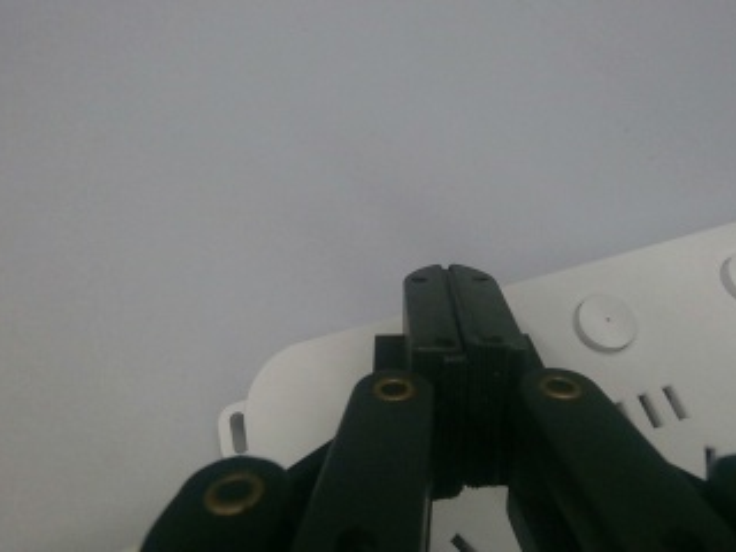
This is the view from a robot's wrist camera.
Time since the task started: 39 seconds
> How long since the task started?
39 seconds
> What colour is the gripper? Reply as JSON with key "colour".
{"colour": "black"}
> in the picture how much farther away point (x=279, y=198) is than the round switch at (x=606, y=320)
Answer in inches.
2.3 inches
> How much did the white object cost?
Can't tell from the photo.
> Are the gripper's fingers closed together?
Yes, the fingers are closed together.
